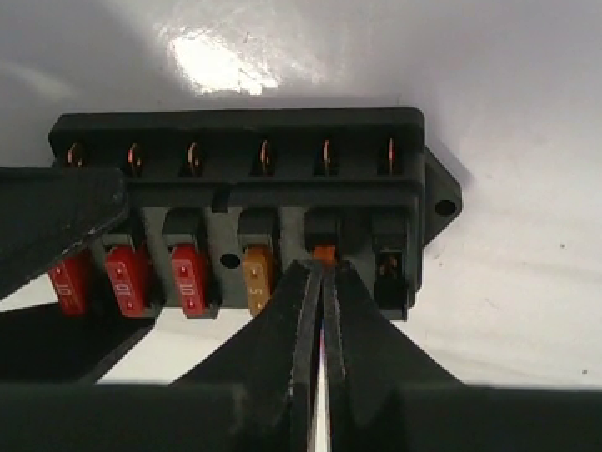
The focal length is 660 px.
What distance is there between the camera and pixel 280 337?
0.315 feet

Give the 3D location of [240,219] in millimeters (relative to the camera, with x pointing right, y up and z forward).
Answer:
(-13, 2, 149)

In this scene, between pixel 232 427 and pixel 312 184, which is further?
pixel 312 184

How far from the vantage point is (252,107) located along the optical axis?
162mm

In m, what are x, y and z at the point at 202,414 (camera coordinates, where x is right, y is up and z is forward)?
(-0.005, -0.009, 0.033)

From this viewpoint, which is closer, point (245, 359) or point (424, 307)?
point (245, 359)

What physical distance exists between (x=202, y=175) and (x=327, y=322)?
0.06m

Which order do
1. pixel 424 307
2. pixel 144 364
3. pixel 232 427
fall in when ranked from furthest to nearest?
pixel 144 364 → pixel 424 307 → pixel 232 427

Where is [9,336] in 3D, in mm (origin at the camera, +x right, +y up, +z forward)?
(-68, -26, 157)

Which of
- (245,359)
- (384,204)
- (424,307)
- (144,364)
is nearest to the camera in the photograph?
(245,359)

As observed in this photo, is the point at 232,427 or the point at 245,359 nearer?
the point at 232,427

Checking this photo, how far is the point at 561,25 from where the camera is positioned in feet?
0.45

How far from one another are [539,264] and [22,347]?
13.7cm

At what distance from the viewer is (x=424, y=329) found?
212 mm

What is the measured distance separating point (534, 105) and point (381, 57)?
0.04m

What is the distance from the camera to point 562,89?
147mm

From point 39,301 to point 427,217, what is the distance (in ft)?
0.45

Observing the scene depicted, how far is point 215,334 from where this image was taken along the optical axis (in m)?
0.23

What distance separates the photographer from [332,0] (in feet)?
0.46

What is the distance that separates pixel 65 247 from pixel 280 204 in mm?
46

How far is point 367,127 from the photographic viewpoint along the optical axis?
151 mm

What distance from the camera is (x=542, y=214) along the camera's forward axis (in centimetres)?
17.3

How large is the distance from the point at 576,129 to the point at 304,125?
66mm
